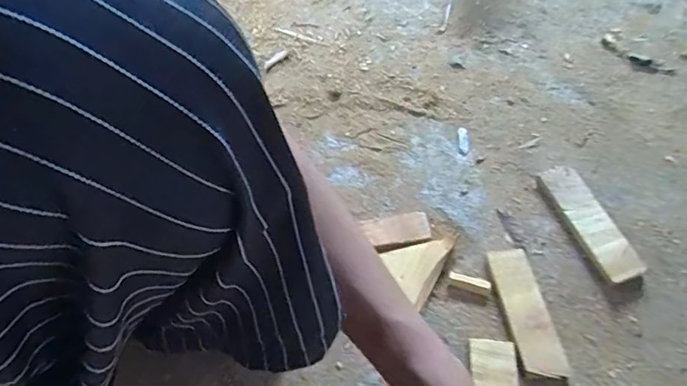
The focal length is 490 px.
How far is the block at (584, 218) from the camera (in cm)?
55.0
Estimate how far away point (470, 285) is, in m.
0.512
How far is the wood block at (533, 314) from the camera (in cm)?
49.7
